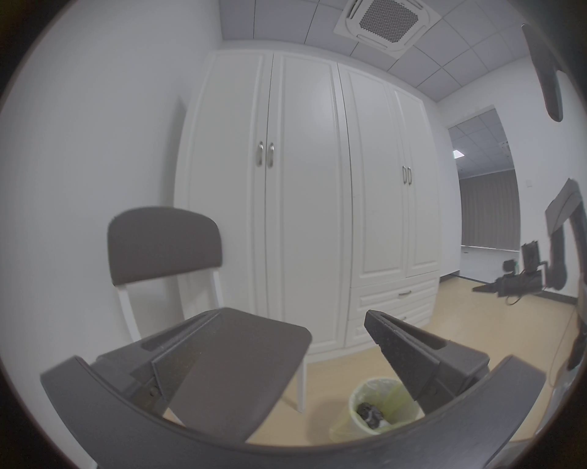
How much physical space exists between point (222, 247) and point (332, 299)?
21.77 inches

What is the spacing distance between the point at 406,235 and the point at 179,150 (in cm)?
123.2

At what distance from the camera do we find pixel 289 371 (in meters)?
0.28

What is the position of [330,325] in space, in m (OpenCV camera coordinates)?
(0.191, 0.460, 0.726)

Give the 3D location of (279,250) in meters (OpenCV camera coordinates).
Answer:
(-0.055, 0.065, 0.661)

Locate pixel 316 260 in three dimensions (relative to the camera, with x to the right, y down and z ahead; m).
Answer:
(0.106, 0.113, 0.694)

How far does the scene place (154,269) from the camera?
0.34 m

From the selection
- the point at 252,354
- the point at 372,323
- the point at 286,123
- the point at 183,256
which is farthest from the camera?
the point at 286,123

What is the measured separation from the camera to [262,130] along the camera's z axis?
2.033 ft

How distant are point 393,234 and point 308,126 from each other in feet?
2.31

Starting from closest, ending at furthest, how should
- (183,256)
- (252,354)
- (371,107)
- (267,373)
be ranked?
(267,373)
(252,354)
(183,256)
(371,107)

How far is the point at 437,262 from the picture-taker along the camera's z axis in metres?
0.86

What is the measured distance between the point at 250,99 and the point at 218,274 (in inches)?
31.66

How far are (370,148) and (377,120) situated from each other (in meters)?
0.23

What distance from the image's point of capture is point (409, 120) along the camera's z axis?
30.54 inches

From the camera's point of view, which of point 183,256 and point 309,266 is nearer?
point 183,256

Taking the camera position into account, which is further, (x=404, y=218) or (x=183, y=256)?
(x=404, y=218)

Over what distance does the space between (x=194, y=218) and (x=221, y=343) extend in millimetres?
400

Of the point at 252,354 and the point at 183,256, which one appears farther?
the point at 183,256

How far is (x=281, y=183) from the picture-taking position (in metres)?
0.65

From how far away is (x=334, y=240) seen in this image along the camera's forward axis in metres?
0.70

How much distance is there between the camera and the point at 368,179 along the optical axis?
2.378 ft

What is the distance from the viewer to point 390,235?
0.77 m
